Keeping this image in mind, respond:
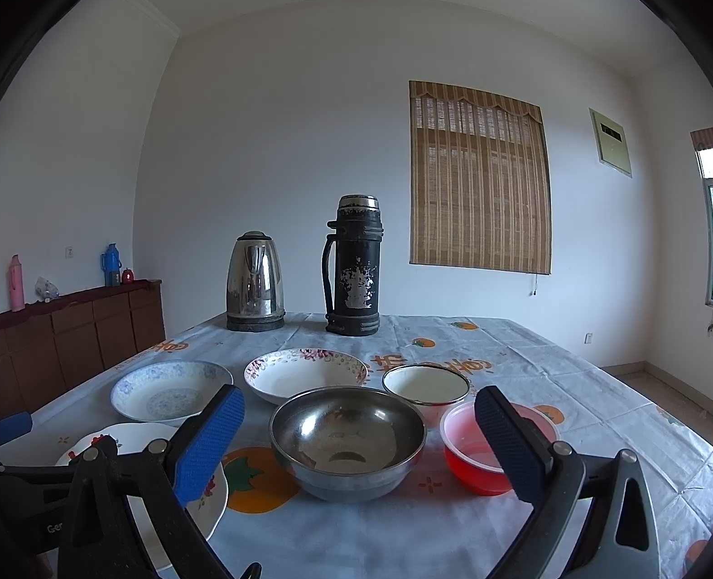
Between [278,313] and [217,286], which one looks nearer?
[278,313]

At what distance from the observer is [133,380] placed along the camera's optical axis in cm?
28.5

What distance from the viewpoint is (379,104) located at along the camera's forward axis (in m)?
1.77

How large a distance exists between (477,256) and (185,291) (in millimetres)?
2363

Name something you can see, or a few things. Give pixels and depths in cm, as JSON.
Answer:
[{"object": "steel bowl", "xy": [348, 441], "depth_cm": 23.5}]

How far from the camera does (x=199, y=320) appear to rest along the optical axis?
208.0 centimetres

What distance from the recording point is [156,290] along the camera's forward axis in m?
2.00

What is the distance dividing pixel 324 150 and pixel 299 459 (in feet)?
6.62

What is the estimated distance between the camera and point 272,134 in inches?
72.58

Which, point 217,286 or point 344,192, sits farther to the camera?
point 217,286

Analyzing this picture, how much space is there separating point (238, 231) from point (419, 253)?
1.35 meters

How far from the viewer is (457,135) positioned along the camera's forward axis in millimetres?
1795

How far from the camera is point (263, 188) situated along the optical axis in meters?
1.90

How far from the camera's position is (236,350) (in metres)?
0.51

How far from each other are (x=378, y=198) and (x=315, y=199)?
444 millimetres

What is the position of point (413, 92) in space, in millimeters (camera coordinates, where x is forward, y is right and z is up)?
(1751, 436, 1553)

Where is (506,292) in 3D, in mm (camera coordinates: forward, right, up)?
(1878, 1121, -11)
